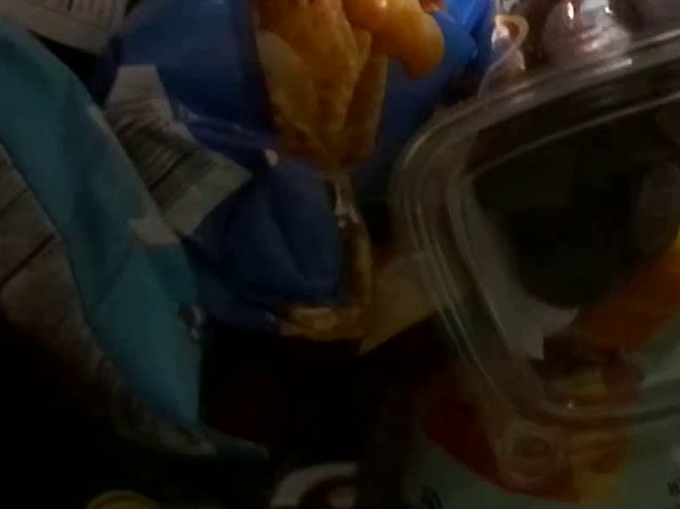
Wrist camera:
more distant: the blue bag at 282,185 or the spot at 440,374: the spot at 440,374
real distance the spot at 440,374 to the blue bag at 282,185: 0.105 m
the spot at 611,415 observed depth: 0.257 m
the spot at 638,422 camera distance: 0.252 m
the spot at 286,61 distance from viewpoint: 0.237 m
